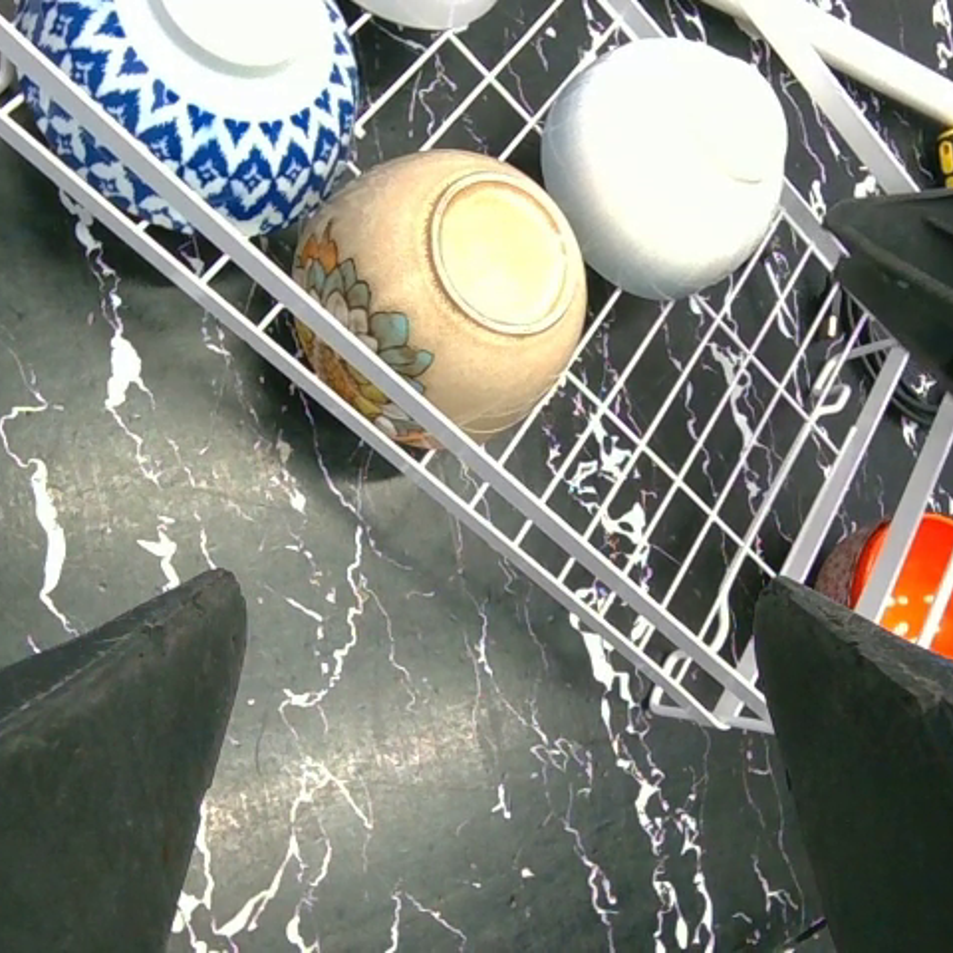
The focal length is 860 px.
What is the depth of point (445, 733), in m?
0.38
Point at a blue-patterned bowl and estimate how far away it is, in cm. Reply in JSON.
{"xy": [219, 74], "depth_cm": 26.4}
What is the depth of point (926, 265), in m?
0.32
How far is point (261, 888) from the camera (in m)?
0.33
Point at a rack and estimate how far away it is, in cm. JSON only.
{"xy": [604, 507], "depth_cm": 43.5}
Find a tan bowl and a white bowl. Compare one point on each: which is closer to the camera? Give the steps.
Tan bowl: at (441, 267), depth ≈ 28.2 cm
White bowl: at (664, 128), depth ≈ 35.1 cm
Comparison: 28.2 < 35.1
Closer to the camera: tan bowl
